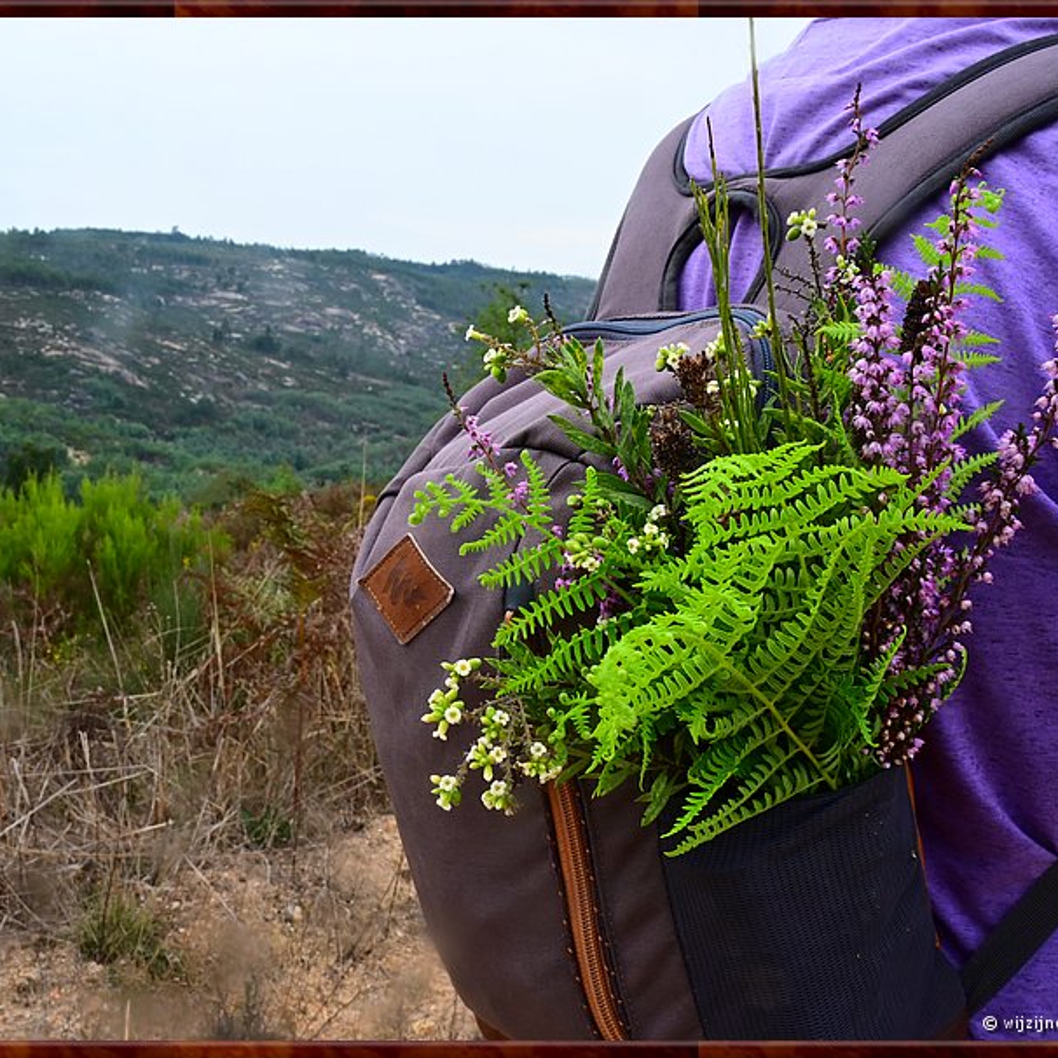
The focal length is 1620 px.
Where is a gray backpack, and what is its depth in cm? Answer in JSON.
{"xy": [589, 858], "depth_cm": 71.9}
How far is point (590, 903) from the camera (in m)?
0.725
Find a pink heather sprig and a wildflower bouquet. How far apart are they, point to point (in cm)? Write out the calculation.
Pink heather sprig: pixel (922, 454), depth ≈ 64.6 cm
Wildflower bouquet: pixel (751, 531), depth ≈ 62.0 cm
Gap in the image plane ≈ 7.9 cm
Depth gap = 64.6 − 62.0 = 2.6 cm
Distance = √(gap in the image plane² + depth gap²) = √(7.9² + 2.6²) = 8.3 cm
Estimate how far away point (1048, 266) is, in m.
0.716
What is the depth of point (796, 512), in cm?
61.8
